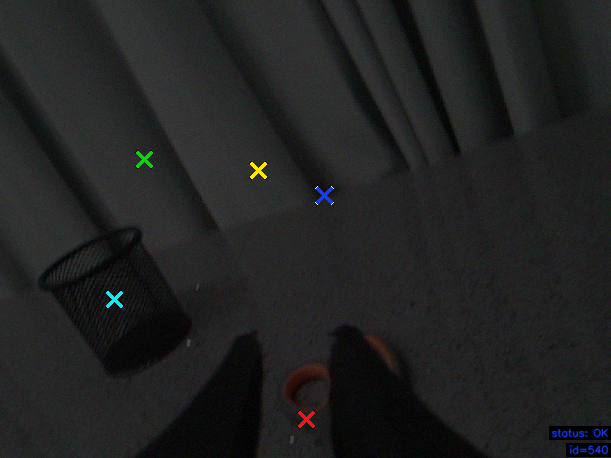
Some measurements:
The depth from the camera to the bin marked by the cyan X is 17.4 in.
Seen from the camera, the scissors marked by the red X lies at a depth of 12.2 in.
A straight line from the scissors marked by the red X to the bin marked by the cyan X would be 8.2 in long.
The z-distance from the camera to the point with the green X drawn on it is 26.1 in.
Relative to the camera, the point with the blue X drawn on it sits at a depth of 27.0 in.
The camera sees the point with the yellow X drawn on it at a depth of 25.1 in.
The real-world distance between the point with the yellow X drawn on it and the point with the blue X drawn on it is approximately 3.8 in.
